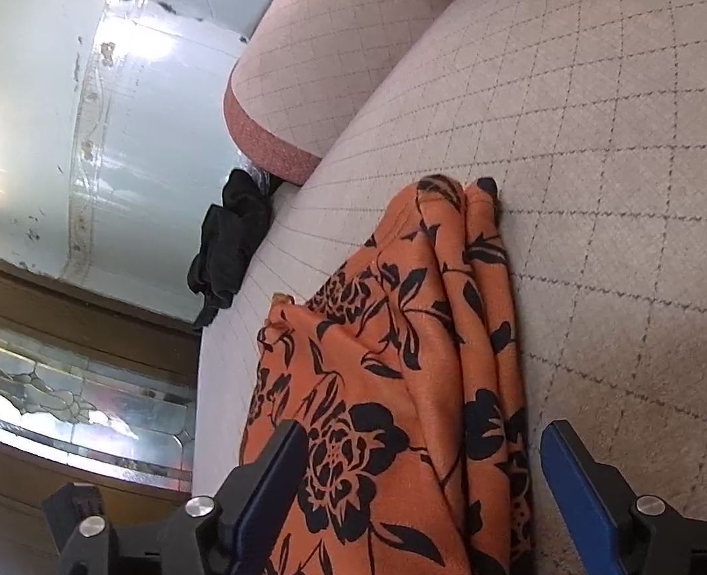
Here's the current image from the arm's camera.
### Judge whether point <185, 491> lies more than 600 mm away from the camera. (yes/no)
yes

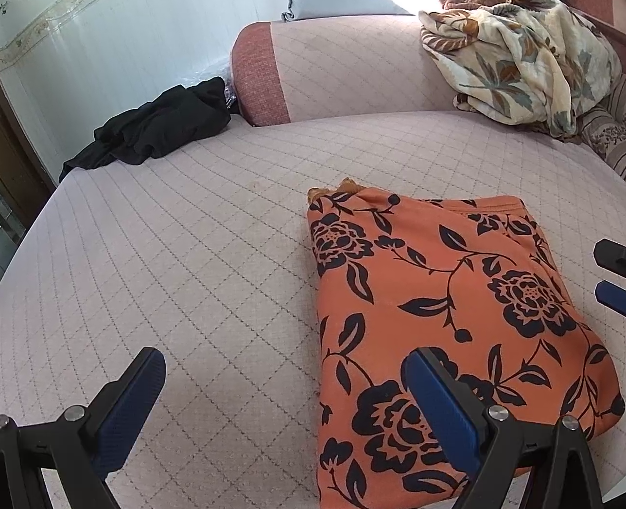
### Judge whether point <214, 311> lies more than 520 mm away from the camera. (yes/no)
no

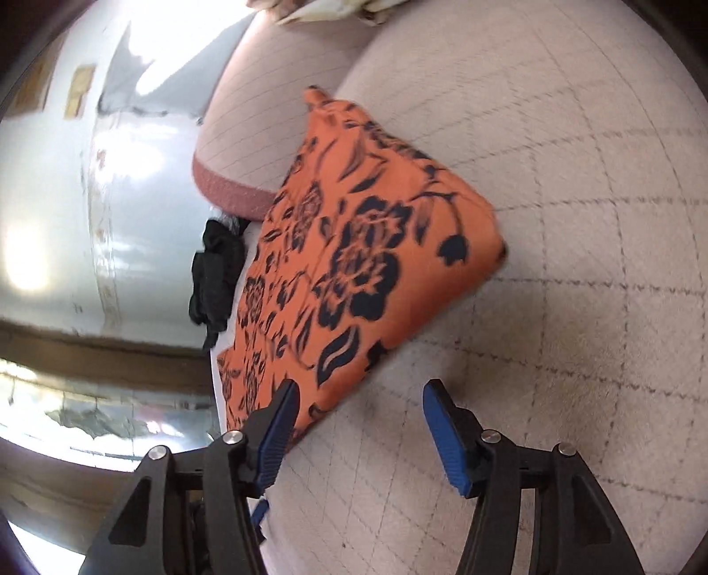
### Judge whether point <174, 314> lies more than 2000 mm away from the camera. (yes/no)
no

